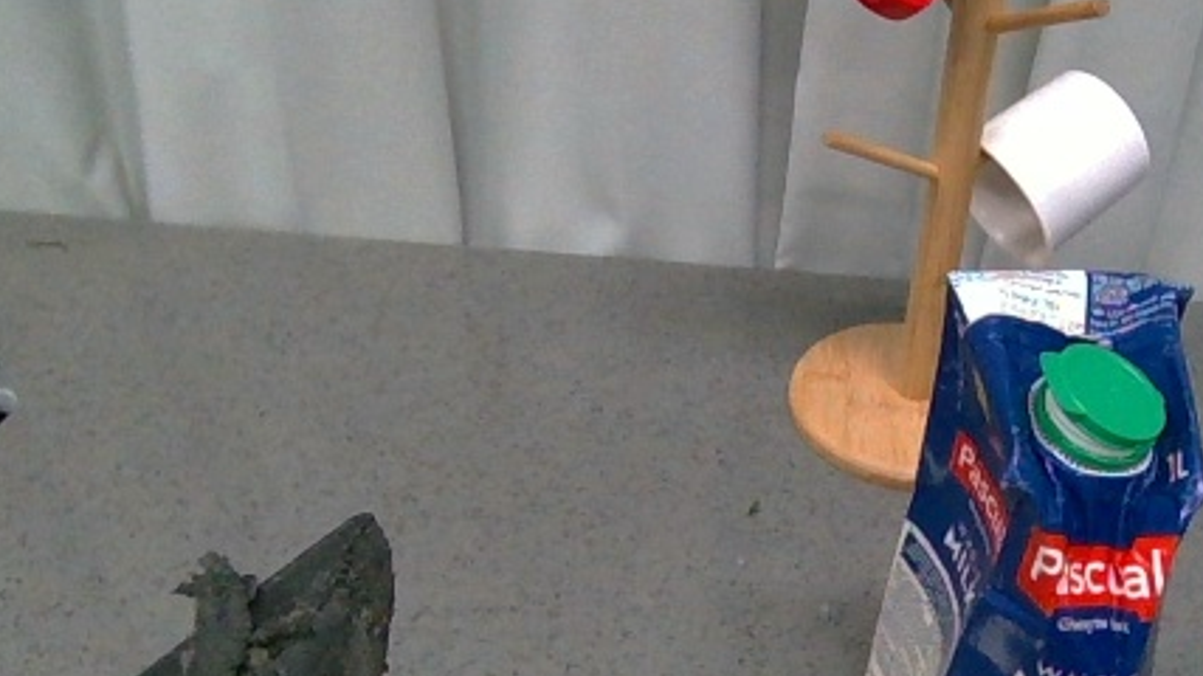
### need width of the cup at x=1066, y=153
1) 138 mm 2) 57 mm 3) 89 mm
3

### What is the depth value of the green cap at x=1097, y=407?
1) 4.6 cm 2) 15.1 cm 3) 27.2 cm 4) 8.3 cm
3

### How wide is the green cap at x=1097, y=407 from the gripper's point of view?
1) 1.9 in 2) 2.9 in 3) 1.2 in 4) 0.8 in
3

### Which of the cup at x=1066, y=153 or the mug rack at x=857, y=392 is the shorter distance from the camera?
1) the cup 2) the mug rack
1

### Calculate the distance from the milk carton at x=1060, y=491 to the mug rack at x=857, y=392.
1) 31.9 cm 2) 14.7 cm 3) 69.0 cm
1

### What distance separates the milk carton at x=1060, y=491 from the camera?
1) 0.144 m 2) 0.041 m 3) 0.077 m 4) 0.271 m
4

